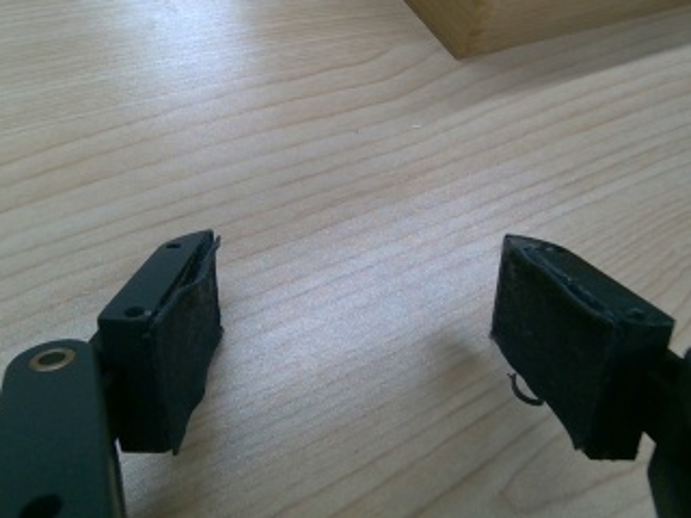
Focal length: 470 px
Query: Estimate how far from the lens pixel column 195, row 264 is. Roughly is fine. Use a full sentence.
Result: Pixel column 195, row 264 is at a depth of 8 centimeters.
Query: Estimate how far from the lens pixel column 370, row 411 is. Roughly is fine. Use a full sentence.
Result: Pixel column 370, row 411 is at a depth of 10 centimeters.
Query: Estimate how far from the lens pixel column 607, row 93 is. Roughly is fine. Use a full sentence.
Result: Pixel column 607, row 93 is at a depth of 17 centimeters.
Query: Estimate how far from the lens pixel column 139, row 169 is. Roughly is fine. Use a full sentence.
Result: Pixel column 139, row 169 is at a depth of 12 centimeters.
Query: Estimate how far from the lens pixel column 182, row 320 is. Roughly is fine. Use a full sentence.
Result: Pixel column 182, row 320 is at a depth of 7 centimeters.
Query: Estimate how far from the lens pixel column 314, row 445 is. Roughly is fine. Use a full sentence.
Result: Pixel column 314, row 445 is at a depth of 10 centimeters.
